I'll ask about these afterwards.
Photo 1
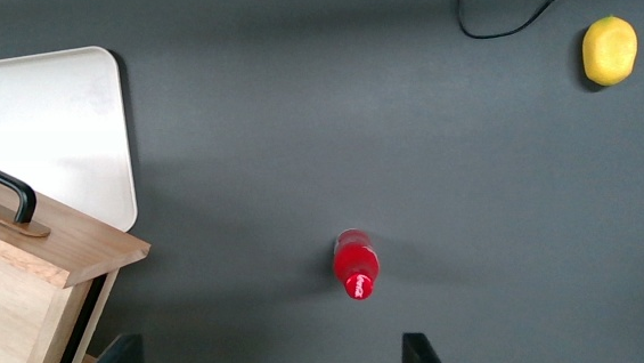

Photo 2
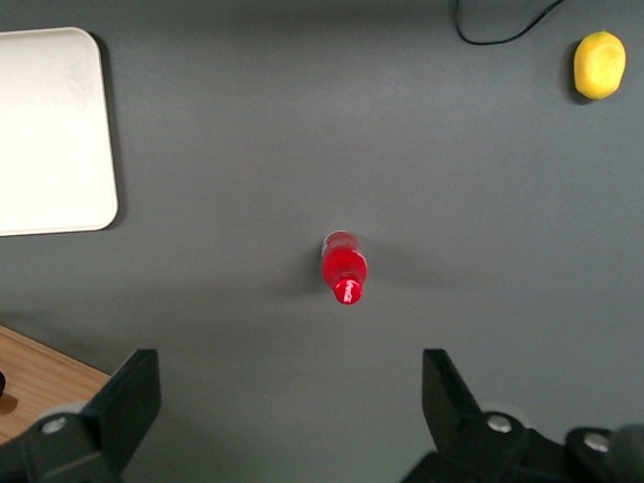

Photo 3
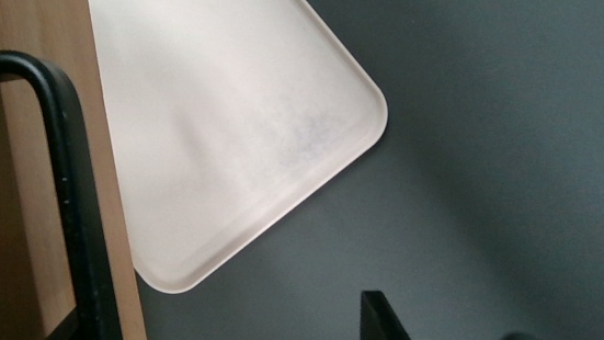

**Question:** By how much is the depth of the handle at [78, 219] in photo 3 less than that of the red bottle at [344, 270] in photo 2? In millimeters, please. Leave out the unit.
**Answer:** 344

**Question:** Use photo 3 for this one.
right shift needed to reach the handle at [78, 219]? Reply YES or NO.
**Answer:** NO

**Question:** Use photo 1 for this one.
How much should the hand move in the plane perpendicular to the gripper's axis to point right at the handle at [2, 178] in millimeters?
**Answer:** 244 to the left / 35 up

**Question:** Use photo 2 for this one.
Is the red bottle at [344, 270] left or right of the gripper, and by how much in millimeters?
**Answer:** 39 to the right

